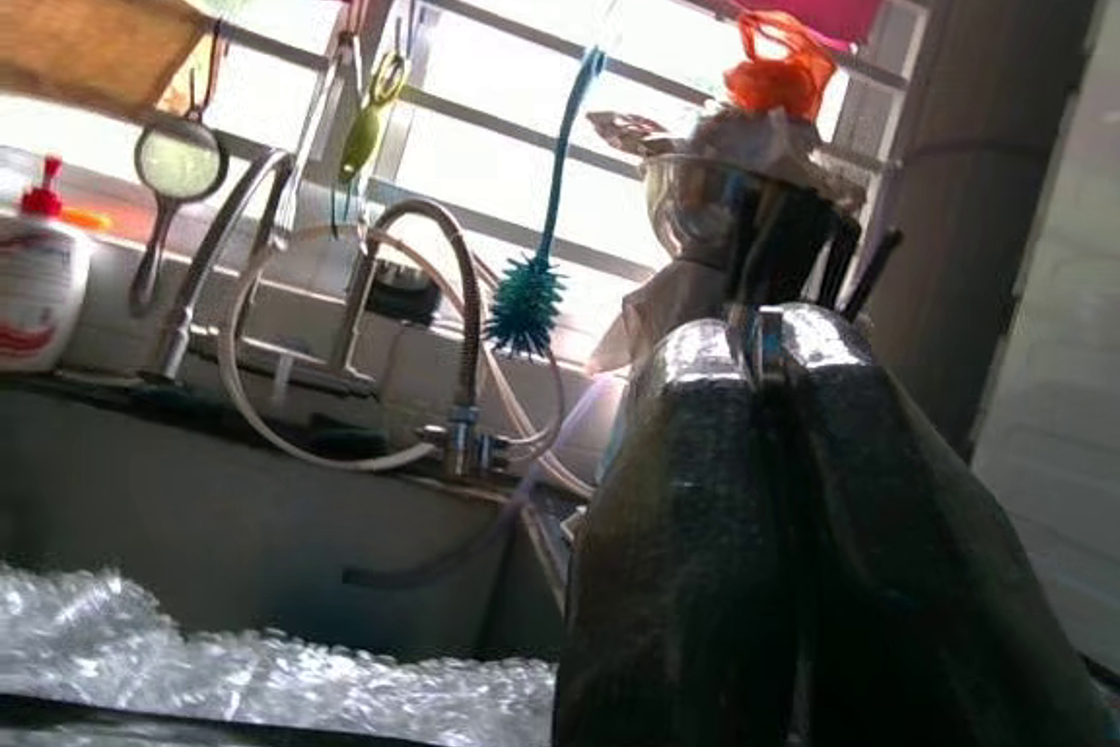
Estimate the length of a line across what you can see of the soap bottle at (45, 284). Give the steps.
Real span ~ 18.5 cm
Opposite edges: (45, 158), (45, 370)
Apparent span = 370 - 158 = 212 px
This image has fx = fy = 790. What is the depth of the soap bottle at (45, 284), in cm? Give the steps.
Distance = focal length * real span / apparent span = 790 * 18.5 / 212 = 68.9 cm
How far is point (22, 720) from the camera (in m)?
0.236
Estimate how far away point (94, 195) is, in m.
0.767
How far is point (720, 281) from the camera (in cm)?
71.8
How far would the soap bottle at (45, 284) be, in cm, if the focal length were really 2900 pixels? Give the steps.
Distance = focal length * real span / apparent span = 2900 * 18.5 / 212 = 253.1 cm
